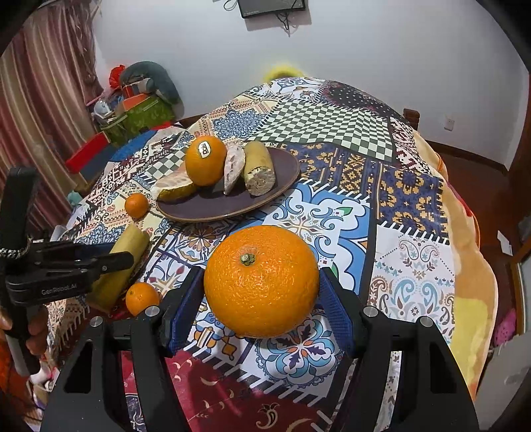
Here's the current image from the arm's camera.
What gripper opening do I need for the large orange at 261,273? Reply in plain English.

Just about 59 millimeters.

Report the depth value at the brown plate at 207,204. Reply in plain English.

That's 244 millimeters.

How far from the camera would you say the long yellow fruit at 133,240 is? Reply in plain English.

196 millimeters.

